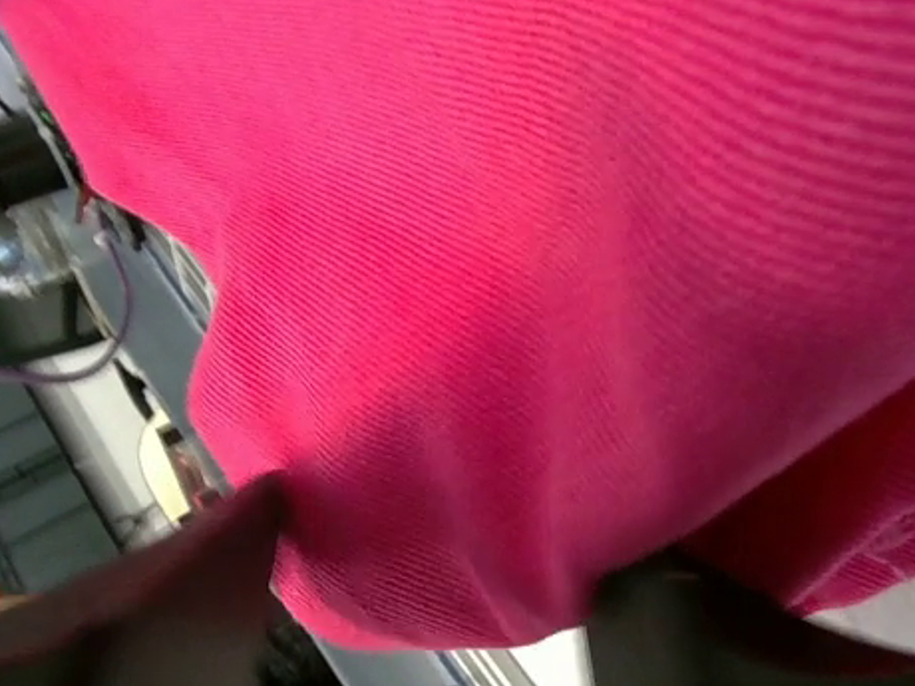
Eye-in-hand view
**Question:** Horizontally speaking, is the pink cloth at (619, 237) right of the tool tip? (yes/no)
**Answer:** Yes.

**Question:** Work out how far the pink cloth is from the camera's viewpoint. I need it in cm. No need to be exact.
**Answer:** 9

